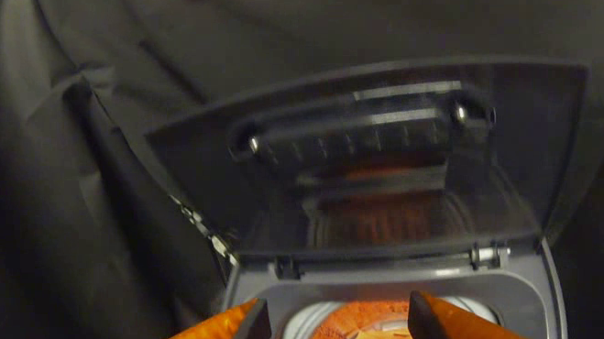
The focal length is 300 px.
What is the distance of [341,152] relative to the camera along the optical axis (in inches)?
9.23

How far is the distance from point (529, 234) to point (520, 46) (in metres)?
0.43

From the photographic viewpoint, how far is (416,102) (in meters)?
0.19

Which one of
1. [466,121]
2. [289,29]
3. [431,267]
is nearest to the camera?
[466,121]

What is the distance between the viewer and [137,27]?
52.6 centimetres

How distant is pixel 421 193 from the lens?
249 mm

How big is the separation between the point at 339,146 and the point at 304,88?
2.33 inches

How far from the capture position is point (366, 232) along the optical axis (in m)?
0.30

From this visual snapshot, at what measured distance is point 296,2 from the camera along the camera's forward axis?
46.3cm

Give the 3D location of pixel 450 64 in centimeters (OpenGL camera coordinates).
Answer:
(9.7, 8.2, -16.8)

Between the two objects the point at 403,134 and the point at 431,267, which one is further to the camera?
the point at 431,267

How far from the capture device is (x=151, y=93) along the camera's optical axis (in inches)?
23.81

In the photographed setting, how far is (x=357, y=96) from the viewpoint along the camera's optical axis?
20.1cm

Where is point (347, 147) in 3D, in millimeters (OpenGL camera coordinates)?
(36, 20, -229)

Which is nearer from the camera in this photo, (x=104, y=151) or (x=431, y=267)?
(x=431, y=267)

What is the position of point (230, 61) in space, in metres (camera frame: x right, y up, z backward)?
(-0.158, 0.262, -0.578)

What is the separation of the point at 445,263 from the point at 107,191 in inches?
25.87

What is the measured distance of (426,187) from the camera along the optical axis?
243 mm

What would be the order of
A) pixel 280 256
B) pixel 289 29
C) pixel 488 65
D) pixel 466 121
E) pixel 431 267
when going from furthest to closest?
1. pixel 289 29
2. pixel 280 256
3. pixel 431 267
4. pixel 466 121
5. pixel 488 65

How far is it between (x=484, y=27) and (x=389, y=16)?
0.605 feet

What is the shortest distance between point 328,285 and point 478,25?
1.847 ft

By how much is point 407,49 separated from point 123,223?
73.3 cm

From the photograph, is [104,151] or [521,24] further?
[104,151]
